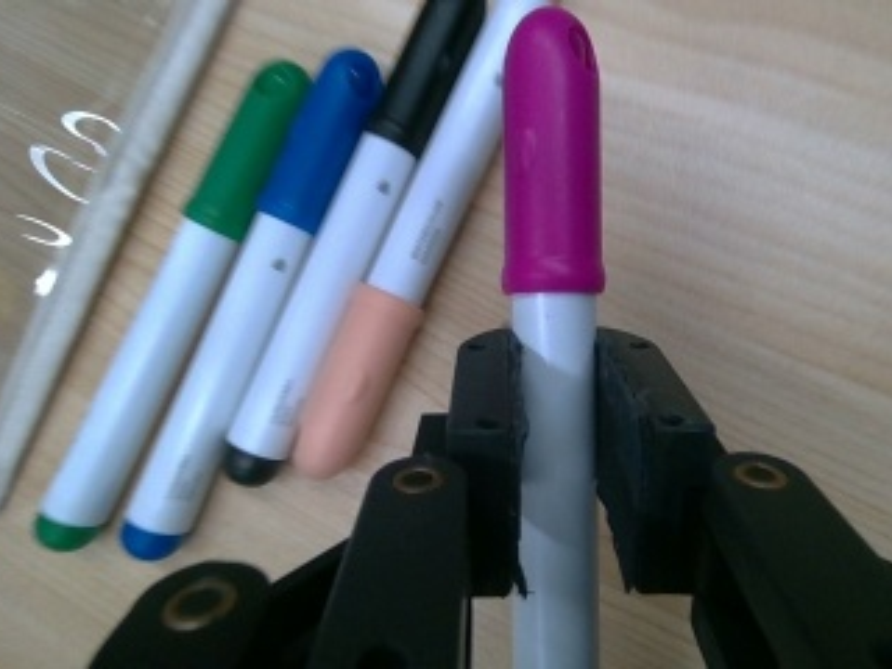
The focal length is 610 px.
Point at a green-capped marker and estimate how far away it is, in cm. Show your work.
Location: (87, 483)
Edges: (56, 551), (292, 64)
Apparent size = √((292 − 56)² + (551 − 64)²) = 541 px
True size ≈ 13.4 cm
Distance from the camera = focal length × true size / apparent size = 610 × 13.4 / 541 = 15.1 cm
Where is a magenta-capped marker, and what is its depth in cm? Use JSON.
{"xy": [550, 73], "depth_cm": 9.6}
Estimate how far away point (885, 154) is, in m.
0.144
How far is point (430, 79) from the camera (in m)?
0.146
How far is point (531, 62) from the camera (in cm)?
9.8
